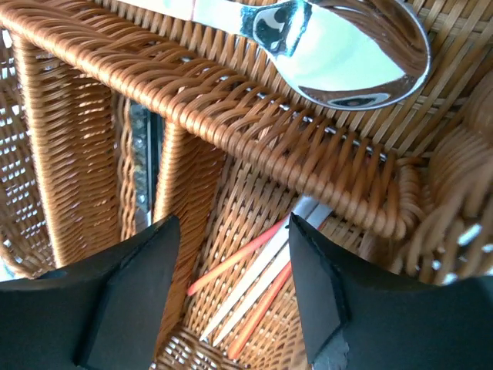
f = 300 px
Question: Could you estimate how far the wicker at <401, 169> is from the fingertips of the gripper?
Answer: about 7.8 centimetres

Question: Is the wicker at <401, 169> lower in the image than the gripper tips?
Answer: no

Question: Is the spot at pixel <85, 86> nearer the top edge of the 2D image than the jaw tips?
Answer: yes

